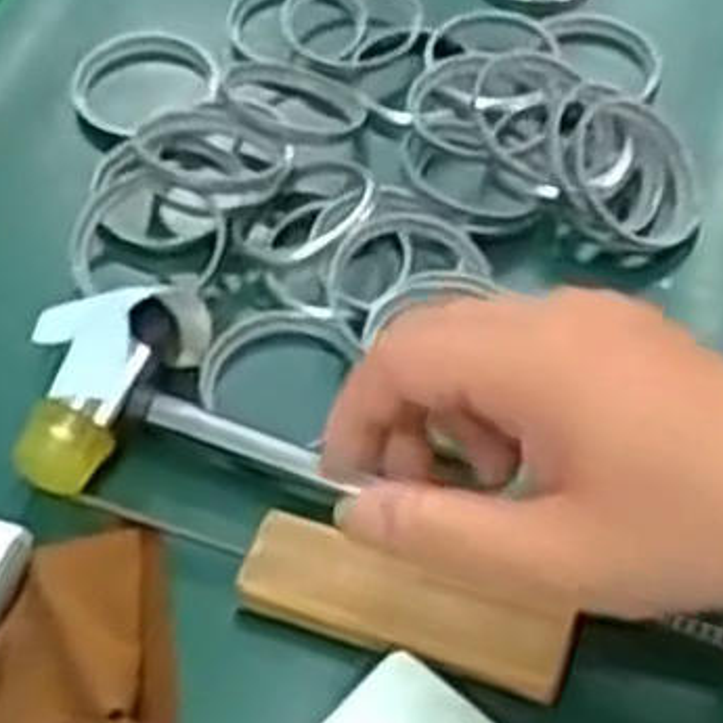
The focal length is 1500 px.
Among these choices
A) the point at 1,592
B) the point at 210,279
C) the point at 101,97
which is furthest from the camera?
the point at 101,97

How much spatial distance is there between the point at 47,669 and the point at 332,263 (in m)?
0.18

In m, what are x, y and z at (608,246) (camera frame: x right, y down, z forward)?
(0.093, -0.044, 0.564)

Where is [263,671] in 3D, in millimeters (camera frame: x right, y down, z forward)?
(-32, 99, 491)

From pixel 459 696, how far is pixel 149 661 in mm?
98

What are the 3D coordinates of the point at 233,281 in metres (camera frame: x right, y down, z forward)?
(-0.048, -0.030, 0.564)

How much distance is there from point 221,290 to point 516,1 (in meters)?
0.20

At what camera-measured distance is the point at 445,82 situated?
0.60 metres

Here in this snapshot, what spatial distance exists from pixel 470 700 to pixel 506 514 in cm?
9.3

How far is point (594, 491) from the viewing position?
1.234 ft

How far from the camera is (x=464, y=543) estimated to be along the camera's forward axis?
389 mm

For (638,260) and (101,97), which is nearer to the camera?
(638,260)

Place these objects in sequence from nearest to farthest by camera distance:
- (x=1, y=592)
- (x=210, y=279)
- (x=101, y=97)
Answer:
1. (x=1, y=592)
2. (x=210, y=279)
3. (x=101, y=97)

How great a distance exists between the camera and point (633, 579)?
0.38 m

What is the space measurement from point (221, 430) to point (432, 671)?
0.358 ft

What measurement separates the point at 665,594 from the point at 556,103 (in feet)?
0.87

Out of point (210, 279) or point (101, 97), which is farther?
point (101, 97)

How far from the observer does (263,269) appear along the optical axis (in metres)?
0.56

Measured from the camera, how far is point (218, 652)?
0.49 meters

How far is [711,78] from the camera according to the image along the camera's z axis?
62.9cm

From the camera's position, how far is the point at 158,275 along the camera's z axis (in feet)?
1.87

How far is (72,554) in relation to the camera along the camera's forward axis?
0.49m

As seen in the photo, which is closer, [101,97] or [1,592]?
[1,592]
